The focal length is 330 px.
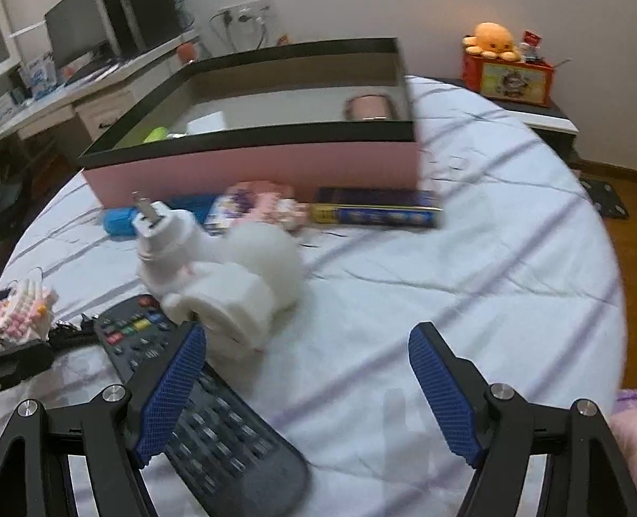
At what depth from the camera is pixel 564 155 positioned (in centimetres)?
86.9

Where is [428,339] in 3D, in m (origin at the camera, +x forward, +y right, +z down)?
(0.101, 0.036, 0.026)

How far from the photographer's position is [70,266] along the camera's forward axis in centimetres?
21.5

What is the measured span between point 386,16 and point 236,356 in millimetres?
1302

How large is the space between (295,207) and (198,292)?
0.09 m

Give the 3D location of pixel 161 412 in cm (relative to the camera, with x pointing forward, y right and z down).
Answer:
(7.4, -4.1, 4.2)

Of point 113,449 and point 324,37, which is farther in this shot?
point 324,37

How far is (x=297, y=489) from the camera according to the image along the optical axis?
0.326 feet

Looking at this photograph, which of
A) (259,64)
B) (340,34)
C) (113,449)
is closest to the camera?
(113,449)

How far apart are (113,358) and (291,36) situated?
1.35 metres

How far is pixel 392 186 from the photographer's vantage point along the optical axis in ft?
0.66

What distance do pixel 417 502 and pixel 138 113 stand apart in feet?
1.29

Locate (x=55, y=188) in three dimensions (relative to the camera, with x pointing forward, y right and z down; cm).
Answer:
(173.7, -184.8, -46.8)

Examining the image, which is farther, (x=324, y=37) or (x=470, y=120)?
(x=324, y=37)

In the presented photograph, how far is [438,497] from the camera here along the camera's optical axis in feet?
0.31

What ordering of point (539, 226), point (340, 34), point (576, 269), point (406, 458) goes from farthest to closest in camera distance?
1. point (340, 34)
2. point (539, 226)
3. point (576, 269)
4. point (406, 458)

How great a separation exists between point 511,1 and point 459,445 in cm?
141.4

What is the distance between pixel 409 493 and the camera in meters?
0.10

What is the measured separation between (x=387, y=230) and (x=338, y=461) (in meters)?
0.13

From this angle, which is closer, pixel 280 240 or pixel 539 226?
pixel 280 240

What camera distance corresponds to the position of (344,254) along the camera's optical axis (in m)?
0.19

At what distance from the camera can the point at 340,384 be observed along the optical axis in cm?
13.7

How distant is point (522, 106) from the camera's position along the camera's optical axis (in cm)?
90.3
